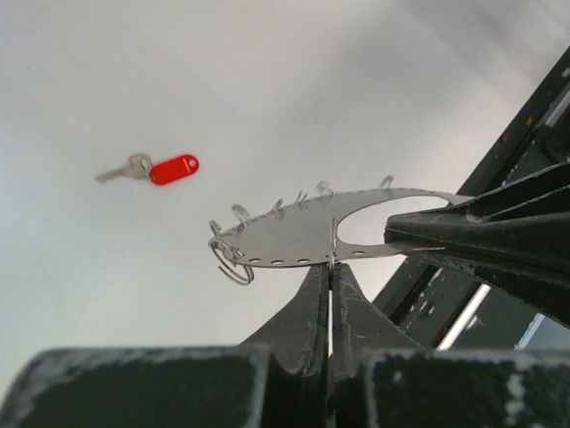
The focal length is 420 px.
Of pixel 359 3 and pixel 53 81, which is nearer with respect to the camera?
pixel 53 81

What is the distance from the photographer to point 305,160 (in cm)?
44.8

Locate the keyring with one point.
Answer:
(295, 234)

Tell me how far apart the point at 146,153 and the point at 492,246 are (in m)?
0.375

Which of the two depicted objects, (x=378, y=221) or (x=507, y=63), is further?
(x=507, y=63)

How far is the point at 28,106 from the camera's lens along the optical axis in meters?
0.437

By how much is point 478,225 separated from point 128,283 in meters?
0.357

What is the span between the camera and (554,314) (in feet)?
0.384

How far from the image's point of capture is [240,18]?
1.541 ft

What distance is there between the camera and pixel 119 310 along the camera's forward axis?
41.1 cm

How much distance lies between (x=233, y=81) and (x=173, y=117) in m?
0.072

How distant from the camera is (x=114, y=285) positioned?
414 mm

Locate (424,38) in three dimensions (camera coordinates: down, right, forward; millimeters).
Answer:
(-207, 165, 484)

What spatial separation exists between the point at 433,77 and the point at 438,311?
26.8cm

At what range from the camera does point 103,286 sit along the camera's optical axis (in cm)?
41.4

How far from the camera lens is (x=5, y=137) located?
43.0 cm

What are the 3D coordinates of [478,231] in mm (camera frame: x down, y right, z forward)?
(6, 64, 134)

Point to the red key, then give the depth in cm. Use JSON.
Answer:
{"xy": [163, 169], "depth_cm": 43.0}
